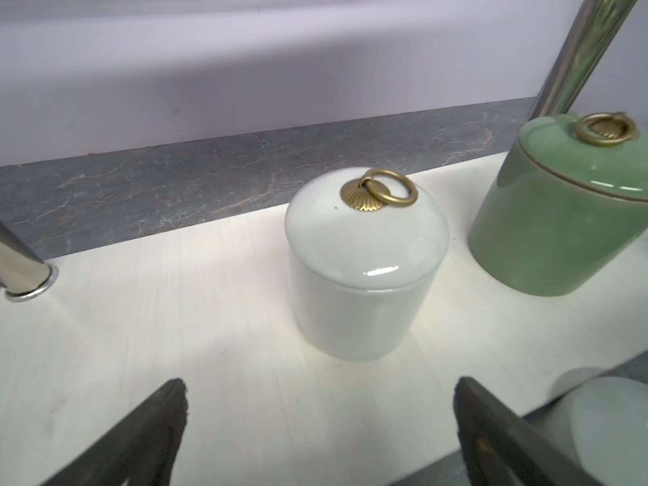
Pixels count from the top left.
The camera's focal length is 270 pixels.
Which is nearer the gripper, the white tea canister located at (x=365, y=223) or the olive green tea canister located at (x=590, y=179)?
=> Between the olive green tea canister located at (x=590, y=179) and the white tea canister located at (x=365, y=223), my fingertips are closest to the white tea canister.
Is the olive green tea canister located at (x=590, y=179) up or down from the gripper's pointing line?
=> For pointing at the olive green tea canister located at (x=590, y=179), the required vertical shift in gripper coordinates is up.
